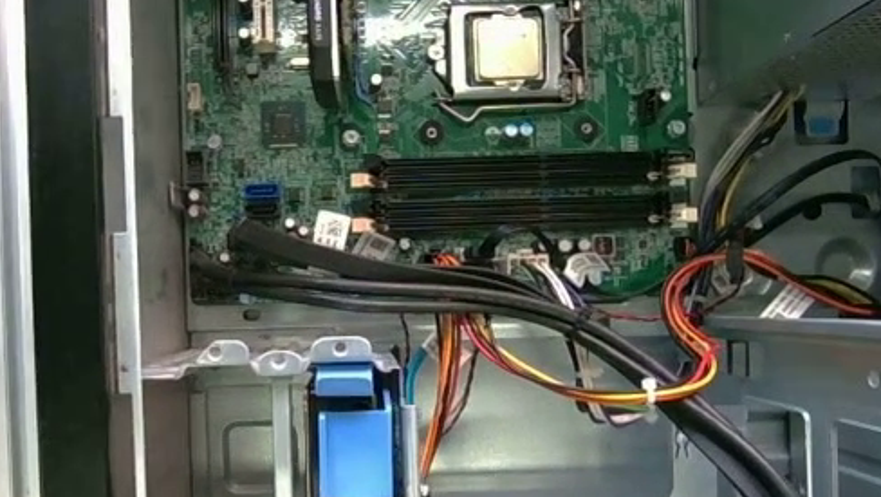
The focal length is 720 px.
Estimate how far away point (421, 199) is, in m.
0.336
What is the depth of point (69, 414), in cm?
18.9
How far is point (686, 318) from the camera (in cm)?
30.6
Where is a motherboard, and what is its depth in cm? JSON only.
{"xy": [435, 60], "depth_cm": 34.1}
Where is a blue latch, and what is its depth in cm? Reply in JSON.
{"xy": [356, 438], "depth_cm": 20.5}
